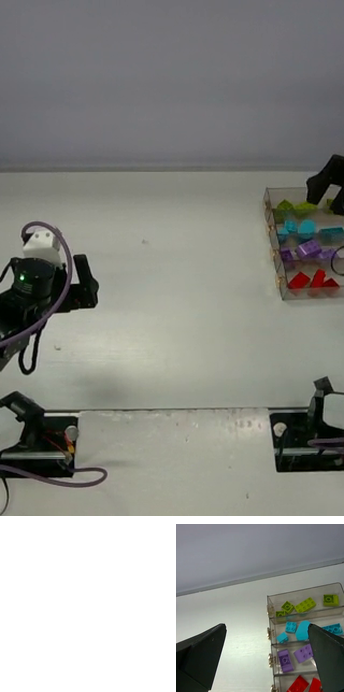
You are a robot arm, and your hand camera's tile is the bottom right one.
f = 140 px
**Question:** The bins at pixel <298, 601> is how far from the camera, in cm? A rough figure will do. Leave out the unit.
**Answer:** 48

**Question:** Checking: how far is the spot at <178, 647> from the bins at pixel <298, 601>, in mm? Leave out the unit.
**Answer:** 434

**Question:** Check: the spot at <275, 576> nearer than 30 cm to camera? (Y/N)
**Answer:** N

